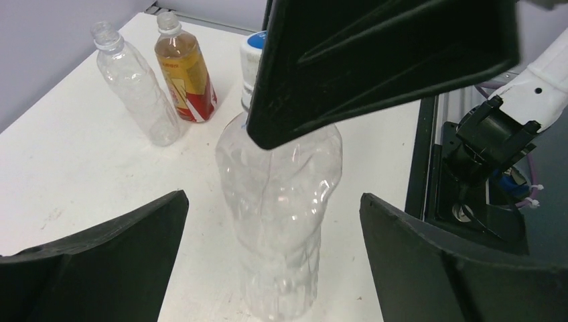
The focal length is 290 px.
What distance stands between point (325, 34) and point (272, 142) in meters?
0.041

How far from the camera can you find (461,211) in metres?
0.428

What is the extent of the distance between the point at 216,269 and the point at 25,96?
506mm

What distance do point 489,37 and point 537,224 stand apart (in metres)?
0.501

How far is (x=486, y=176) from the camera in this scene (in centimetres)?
42.8

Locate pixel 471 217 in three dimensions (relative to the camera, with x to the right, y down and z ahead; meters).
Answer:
(0.278, 0.077, 0.422)

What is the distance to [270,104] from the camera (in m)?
0.094

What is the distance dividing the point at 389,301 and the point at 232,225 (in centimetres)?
33.8

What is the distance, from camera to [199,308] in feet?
1.195

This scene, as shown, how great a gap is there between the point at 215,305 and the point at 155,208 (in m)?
0.300

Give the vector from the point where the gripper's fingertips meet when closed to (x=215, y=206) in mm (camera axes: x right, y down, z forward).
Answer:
(-97, 46, 291)

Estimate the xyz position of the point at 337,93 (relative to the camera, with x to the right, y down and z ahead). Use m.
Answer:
(0.017, -0.022, 0.091)

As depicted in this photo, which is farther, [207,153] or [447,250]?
[207,153]

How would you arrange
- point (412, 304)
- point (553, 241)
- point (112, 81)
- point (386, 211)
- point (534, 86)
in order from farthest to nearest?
point (553, 241) > point (112, 81) > point (534, 86) > point (386, 211) > point (412, 304)

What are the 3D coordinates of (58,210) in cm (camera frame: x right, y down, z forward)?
(-34.0, 6.9, 43.6)

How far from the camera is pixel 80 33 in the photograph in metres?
0.606

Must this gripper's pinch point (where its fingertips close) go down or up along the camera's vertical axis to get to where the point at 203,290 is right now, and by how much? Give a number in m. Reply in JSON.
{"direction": "down", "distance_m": 0.147}

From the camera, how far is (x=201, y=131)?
51.9 centimetres

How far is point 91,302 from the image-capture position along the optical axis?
77 mm

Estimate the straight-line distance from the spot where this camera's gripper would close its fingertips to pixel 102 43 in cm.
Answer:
32.5

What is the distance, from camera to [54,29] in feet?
1.825

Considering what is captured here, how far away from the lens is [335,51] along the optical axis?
81 millimetres

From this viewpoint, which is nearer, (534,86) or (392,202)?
(534,86)

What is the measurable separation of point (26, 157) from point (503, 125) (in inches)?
28.16

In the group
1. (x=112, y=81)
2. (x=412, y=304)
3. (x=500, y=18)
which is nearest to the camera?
(x=500, y=18)

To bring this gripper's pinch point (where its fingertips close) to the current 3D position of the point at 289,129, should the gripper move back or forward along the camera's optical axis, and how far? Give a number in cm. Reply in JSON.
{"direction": "back", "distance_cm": 4.9}

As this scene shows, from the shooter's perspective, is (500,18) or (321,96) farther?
(321,96)
